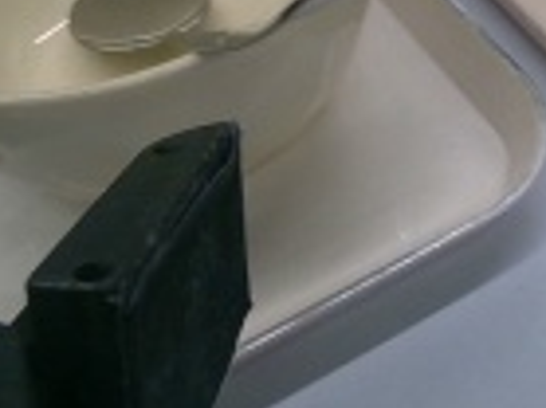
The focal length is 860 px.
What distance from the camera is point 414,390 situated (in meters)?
0.18

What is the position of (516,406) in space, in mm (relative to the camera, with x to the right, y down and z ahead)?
(50, 41, 172)

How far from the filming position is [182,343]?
82mm

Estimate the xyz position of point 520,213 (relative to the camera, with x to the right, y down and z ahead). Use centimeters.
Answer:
(5.9, 0.3, 19.8)

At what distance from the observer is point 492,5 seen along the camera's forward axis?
0.24m

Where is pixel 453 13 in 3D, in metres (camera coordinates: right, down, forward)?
(0.047, -0.050, 0.216)

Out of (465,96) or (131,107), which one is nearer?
(131,107)

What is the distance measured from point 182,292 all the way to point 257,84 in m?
0.09

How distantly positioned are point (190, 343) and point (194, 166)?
1.8cm

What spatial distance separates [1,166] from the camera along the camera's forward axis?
0.18m

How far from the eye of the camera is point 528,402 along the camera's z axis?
0.17 metres

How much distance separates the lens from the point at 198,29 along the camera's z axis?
22.4cm

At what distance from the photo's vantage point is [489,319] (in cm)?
18.4

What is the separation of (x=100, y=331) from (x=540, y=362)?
128 mm

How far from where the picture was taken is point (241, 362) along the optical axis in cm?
17.9

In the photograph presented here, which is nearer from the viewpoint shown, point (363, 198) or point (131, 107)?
point (131, 107)

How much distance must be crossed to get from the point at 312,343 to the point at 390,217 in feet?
0.12

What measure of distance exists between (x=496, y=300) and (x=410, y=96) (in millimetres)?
62

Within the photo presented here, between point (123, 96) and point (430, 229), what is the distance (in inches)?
3.20

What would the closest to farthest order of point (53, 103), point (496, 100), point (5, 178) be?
point (53, 103)
point (496, 100)
point (5, 178)

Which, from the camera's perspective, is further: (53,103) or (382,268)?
(382,268)

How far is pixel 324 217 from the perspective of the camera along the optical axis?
0.20 metres

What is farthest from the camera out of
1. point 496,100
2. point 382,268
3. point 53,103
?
point 496,100
